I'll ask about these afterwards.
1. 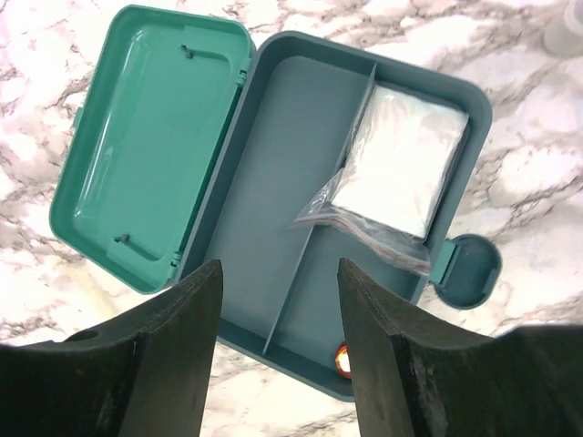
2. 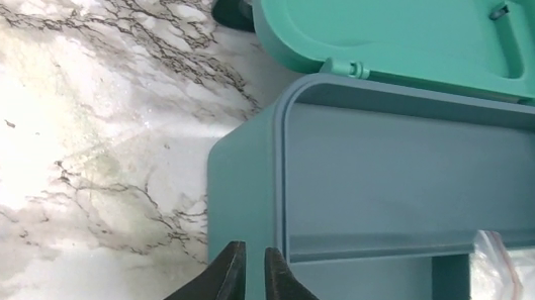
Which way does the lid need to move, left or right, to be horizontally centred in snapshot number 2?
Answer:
left
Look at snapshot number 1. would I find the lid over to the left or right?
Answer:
right
